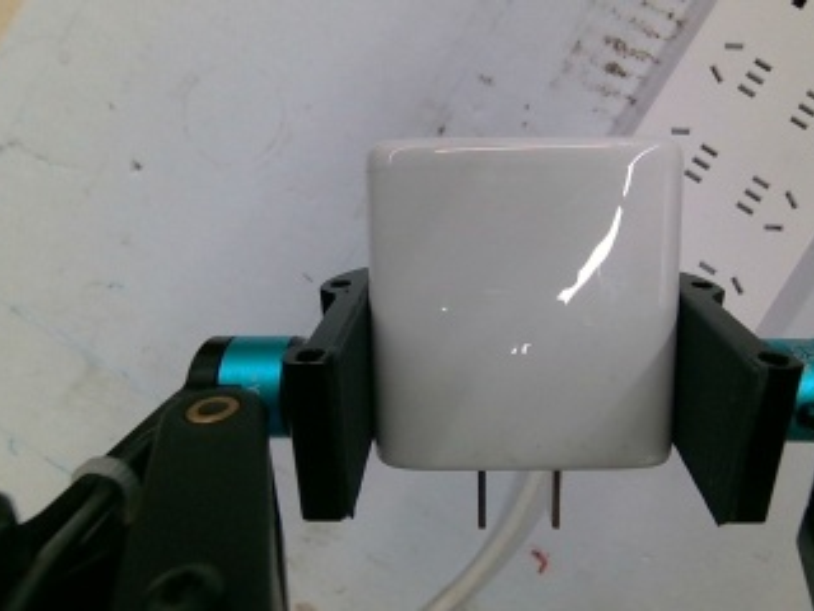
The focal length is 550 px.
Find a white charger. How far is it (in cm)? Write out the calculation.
Location: (522, 288)
Endpoints: (525, 141), (525, 467)
Size in the image = 467 - 141 = 326 px
Actual size: about 5.5 cm
Distance = focal length * actual size / size in the image = 550 * 5.5 / 326 = 9.3 cm
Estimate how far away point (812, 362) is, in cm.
8.1
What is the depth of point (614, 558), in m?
0.249
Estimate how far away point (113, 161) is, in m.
0.260
